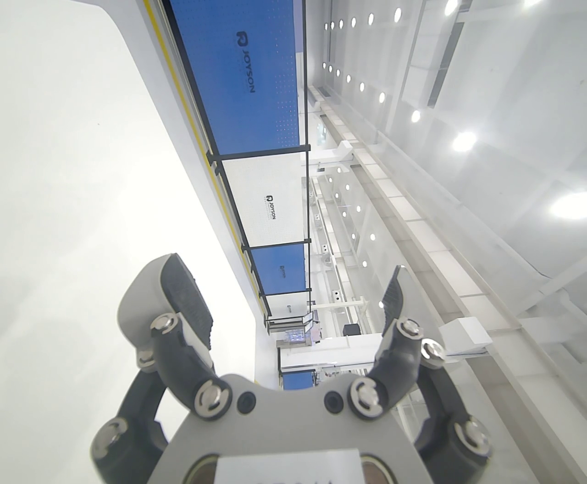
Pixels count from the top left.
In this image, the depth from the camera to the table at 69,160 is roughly 20.0 cm.
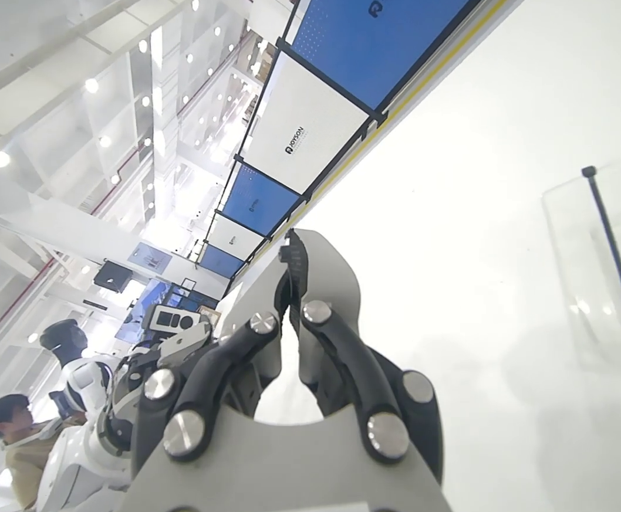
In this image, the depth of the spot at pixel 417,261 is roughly 29.3 cm.
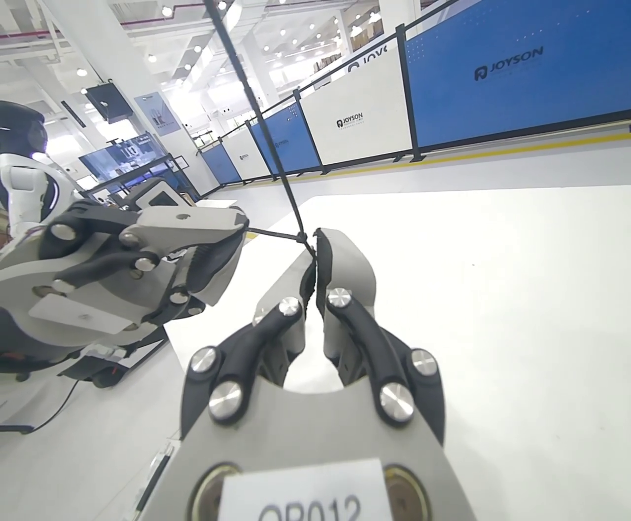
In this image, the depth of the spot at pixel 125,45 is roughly 403.7 cm.
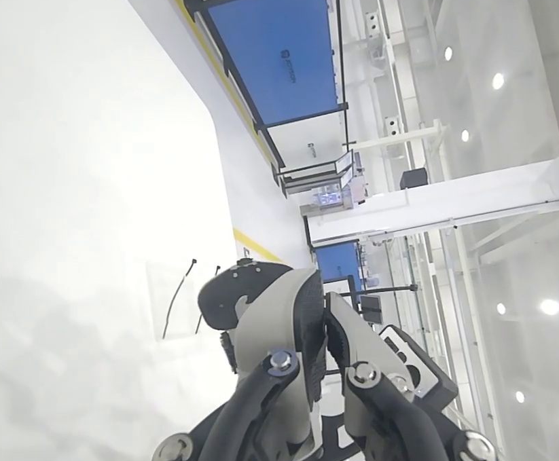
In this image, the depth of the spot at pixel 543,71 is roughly 334.2 cm.
